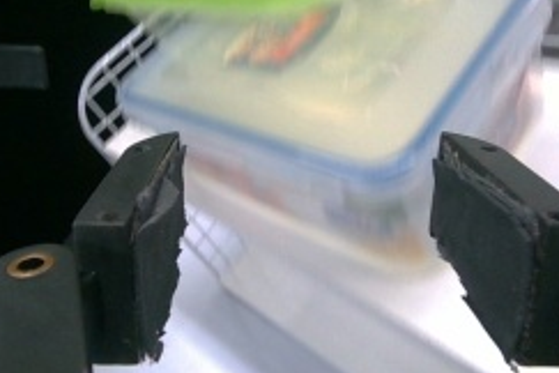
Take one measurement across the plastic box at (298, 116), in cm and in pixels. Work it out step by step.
Real span ≈ 18.9 cm
Endpoints: (137, 121), (530, 111)
Span in pixels = √((530 - 137)² + (121 - 111)²) = 393 px
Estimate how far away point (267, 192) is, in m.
0.24
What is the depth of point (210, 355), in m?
0.46
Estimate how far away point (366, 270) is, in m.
0.21
